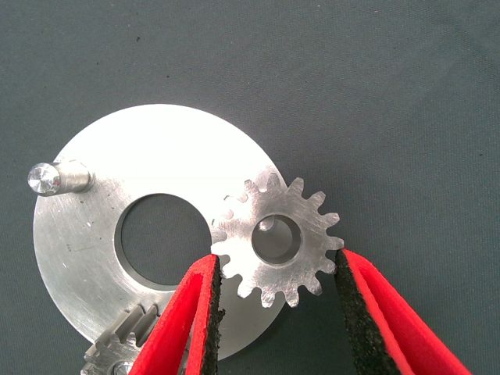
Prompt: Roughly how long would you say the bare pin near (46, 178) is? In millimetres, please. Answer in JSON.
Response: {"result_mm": 30}

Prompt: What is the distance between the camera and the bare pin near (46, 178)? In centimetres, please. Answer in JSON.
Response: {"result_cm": 12.2}

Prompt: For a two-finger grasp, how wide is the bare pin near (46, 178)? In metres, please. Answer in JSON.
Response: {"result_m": 0.014}

